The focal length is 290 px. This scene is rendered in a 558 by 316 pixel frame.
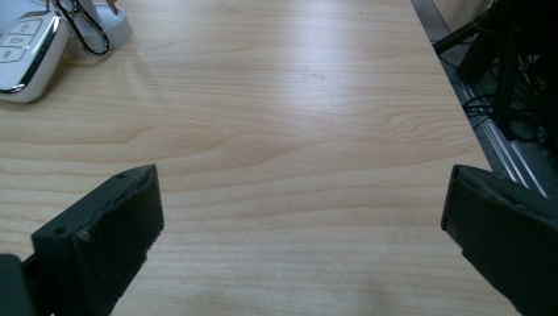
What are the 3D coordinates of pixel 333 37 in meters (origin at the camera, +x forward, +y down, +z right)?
(0.243, -0.102, 0.047)

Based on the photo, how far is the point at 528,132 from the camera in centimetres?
109.0

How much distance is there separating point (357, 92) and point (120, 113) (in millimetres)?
156

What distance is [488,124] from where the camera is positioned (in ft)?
3.680

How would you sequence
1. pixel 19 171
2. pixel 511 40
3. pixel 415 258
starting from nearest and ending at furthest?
pixel 415 258, pixel 19 171, pixel 511 40

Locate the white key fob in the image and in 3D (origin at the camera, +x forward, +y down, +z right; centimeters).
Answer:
(25, 55), at (17.8, -6.4, -15.8)

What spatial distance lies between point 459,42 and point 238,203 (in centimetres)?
139.0

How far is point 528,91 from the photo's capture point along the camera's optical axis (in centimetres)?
107.5

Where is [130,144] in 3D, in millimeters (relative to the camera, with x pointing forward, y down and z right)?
(165, -8, -85)

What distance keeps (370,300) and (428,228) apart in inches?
1.82

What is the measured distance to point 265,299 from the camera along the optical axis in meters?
0.114

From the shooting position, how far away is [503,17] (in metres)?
1.038

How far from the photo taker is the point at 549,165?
1.001 metres

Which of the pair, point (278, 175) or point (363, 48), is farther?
point (363, 48)

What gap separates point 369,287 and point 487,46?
1384 millimetres

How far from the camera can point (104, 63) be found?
0.214 meters

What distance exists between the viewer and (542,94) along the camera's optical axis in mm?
1036

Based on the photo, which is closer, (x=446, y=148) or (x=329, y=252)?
(x=329, y=252)
